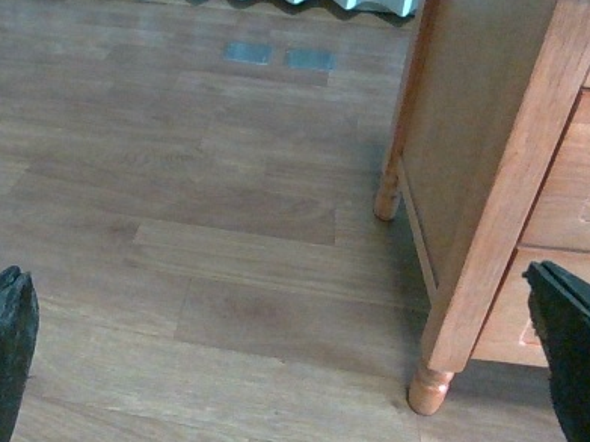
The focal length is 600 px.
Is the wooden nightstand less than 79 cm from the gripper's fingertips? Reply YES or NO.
YES
